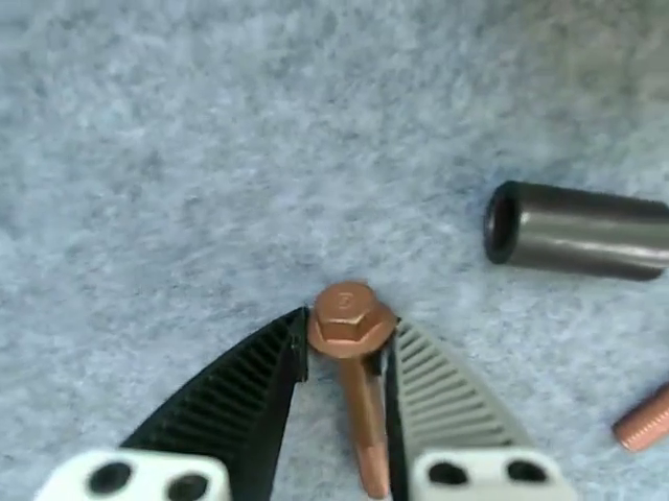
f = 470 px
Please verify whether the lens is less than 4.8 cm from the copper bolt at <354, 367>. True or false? false
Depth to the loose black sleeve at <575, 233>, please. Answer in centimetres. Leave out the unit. 10.9
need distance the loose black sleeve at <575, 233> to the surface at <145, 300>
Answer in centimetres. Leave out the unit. 11.1
